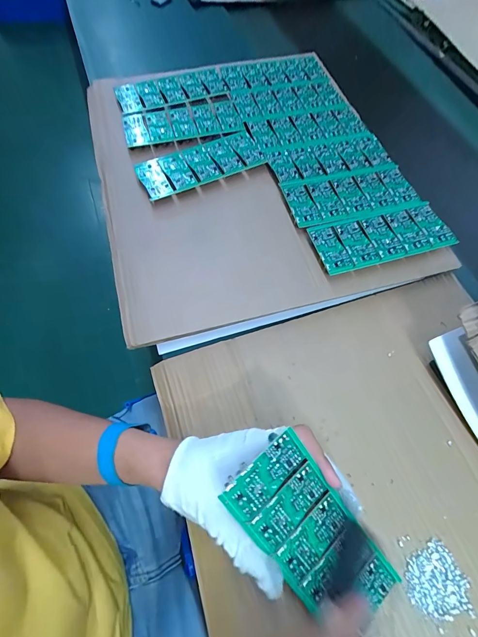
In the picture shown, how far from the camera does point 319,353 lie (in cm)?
36.8

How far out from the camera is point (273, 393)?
0.349 m

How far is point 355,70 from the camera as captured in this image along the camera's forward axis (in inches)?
24.77

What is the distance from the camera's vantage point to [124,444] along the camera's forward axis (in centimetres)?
30.3

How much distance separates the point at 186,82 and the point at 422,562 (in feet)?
2.358

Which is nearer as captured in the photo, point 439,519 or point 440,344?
point 439,519

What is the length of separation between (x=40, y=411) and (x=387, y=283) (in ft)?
1.418

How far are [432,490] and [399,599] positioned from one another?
0.097 meters

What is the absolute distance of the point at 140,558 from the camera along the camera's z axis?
41.8 centimetres

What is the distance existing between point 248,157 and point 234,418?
36.1 centimetres

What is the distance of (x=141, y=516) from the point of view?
43.1cm

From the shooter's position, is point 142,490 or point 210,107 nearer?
point 142,490

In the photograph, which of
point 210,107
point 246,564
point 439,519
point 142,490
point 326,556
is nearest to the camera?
point 246,564

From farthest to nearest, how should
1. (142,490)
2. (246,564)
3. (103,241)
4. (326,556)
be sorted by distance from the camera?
1. (103,241)
2. (142,490)
3. (326,556)
4. (246,564)

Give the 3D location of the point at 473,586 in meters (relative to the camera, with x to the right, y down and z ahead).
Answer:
(0.209, 0.239, 0.285)

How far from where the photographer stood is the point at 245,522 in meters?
0.236

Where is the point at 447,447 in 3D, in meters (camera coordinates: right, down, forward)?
(0.215, 0.133, 0.330)

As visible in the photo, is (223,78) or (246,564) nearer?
(246,564)

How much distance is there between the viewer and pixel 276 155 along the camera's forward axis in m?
0.467

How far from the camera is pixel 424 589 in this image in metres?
0.282

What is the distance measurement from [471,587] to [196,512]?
0.848ft

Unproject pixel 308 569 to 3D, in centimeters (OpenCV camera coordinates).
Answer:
(5.5, 20.0, 25.5)

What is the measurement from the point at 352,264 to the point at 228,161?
23.4 cm
